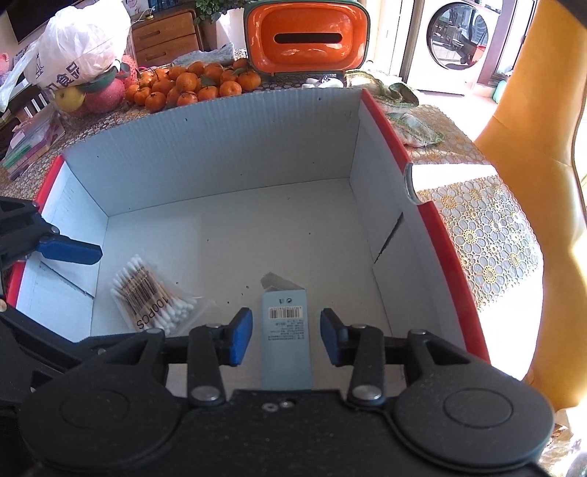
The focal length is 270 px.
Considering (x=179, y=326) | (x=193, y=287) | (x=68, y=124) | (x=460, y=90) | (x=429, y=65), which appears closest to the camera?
(x=179, y=326)

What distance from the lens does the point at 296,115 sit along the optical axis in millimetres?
200

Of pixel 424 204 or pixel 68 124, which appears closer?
pixel 424 204

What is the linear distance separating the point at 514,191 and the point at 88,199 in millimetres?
632

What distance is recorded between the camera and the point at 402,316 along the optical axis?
0.570ft

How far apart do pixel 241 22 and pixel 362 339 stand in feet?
5.400

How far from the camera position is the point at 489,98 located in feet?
4.462

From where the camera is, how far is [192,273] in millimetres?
231

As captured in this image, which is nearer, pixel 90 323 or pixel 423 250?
pixel 423 250

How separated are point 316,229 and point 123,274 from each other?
17.6 cm

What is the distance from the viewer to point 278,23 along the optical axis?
0.958 feet

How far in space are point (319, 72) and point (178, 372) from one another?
0.437 m

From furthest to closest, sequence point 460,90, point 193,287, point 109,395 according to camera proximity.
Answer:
1. point 460,90
2. point 193,287
3. point 109,395

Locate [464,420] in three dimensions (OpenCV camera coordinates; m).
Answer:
(0.038, 0.036, 0.041)

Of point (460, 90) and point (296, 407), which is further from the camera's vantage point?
point (460, 90)

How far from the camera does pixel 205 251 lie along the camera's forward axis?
0.240m

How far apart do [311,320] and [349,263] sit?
0.193 ft

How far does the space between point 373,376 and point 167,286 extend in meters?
0.181

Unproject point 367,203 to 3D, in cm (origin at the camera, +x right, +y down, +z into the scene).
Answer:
(6.9, -4.1, 22.6)

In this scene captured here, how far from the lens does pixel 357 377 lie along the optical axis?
63 mm

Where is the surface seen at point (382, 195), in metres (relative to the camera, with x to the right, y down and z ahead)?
(0.070, -0.041, 0.191)

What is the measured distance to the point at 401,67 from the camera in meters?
1.188

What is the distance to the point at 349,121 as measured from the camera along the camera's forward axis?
20.8 centimetres
